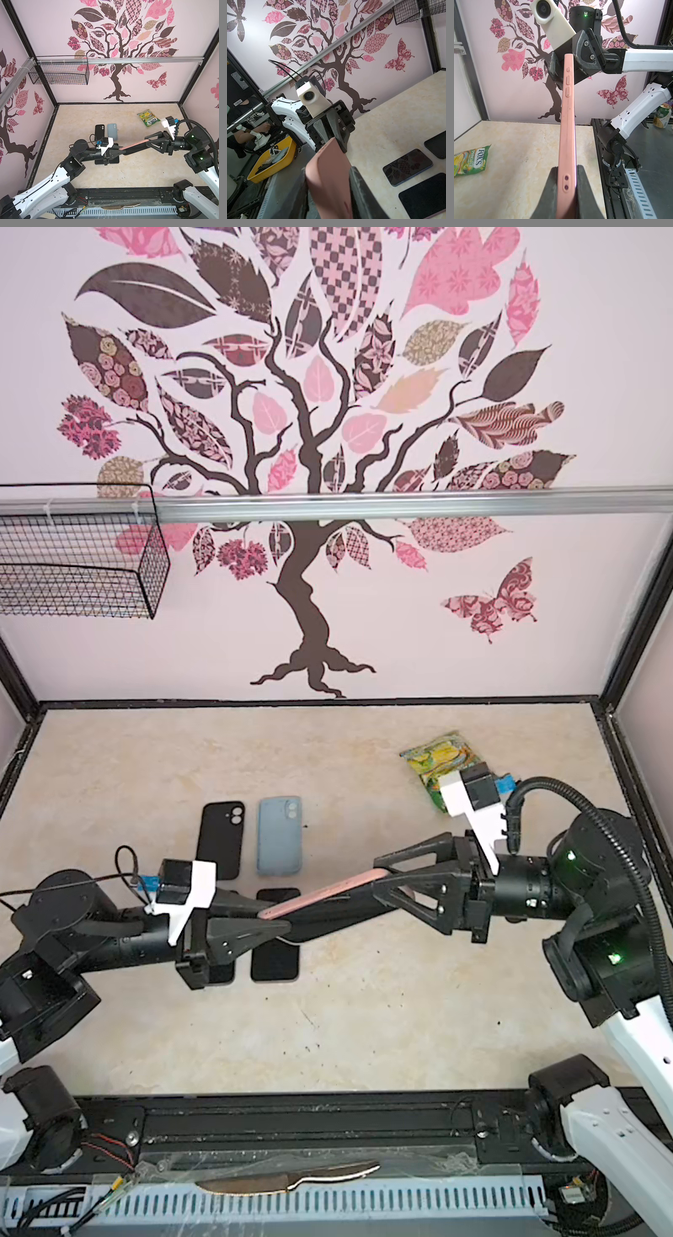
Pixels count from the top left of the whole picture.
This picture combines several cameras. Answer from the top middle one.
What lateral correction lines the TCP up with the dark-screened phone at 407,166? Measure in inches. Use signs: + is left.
-10.7

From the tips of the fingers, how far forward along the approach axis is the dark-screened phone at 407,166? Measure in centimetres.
21.6

